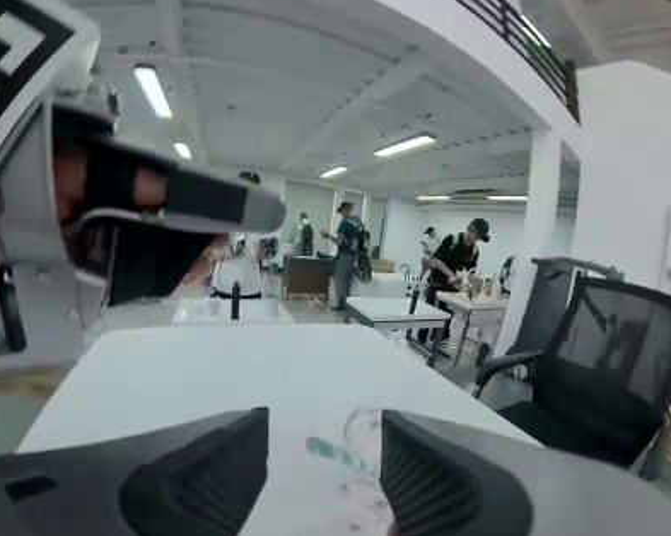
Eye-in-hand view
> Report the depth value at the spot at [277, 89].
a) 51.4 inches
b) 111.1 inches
b) 111.1 inches
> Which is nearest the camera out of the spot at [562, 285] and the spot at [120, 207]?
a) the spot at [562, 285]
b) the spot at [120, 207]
b) the spot at [120, 207]
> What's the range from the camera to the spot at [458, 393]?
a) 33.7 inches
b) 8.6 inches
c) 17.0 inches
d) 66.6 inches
c) 17.0 inches
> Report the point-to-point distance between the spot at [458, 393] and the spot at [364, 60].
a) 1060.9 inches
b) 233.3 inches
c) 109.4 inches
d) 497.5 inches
c) 109.4 inches
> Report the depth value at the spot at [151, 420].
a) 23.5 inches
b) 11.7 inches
b) 11.7 inches
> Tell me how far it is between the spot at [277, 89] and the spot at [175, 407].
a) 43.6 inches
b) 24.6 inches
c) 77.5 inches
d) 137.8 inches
d) 137.8 inches
